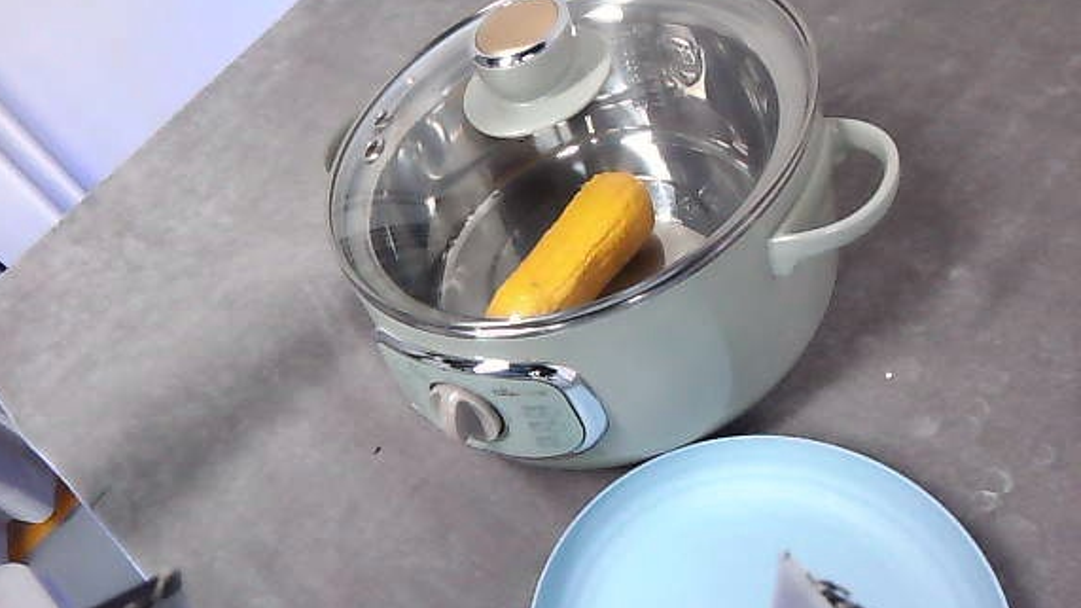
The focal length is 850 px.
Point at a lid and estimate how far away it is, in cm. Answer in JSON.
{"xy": [674, 82], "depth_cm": 46.5}
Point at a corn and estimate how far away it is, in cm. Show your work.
Position in the image: (602, 224)
Edge pixels: (545, 234), (605, 283)
Size in pixels = sqrt((605 - 545)^2 + (283 - 234)^2) = 77 px
Actual size ≈ 4.0 cm
Depth = focal length * actual size / size in pixels = 850 * 4.0 / 77 = 44.2 cm
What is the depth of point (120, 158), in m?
1.416
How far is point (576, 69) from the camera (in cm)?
37.5
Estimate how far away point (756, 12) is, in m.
0.402
